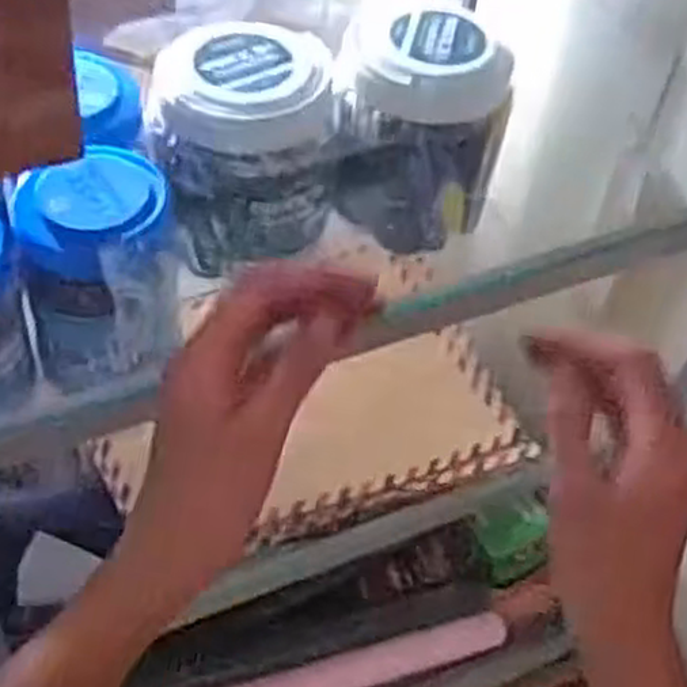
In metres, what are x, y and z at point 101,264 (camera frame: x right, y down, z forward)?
(-0.145, -0.047, 0.585)

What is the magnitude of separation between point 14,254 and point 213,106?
172 mm

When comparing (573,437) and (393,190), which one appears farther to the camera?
(393,190)

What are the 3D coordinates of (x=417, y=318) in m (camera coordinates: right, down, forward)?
(0.036, -0.012, 0.489)

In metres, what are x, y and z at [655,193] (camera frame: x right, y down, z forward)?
(0.225, -0.109, 0.737)

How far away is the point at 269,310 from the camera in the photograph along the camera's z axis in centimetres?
35.0

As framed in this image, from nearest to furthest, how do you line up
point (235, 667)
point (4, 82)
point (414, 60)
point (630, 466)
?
point (630, 466), point (4, 82), point (414, 60), point (235, 667)

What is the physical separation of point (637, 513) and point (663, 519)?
0.01m

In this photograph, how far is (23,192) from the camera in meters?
0.57

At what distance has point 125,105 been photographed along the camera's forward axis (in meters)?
0.65

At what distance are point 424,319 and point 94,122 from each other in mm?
278

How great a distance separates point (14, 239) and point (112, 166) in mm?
73

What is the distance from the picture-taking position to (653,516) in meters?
0.37

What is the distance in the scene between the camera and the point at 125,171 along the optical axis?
0.58 meters

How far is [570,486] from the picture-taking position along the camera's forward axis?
37.8cm

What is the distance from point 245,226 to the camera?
686mm

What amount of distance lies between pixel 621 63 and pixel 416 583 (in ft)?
1.45

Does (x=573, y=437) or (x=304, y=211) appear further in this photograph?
(x=304, y=211)

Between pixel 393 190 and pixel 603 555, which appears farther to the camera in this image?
pixel 393 190

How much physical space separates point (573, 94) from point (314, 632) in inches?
18.66

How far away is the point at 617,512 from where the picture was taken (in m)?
0.37

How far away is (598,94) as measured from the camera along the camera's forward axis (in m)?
0.76

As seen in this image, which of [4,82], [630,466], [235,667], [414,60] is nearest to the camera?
[630,466]
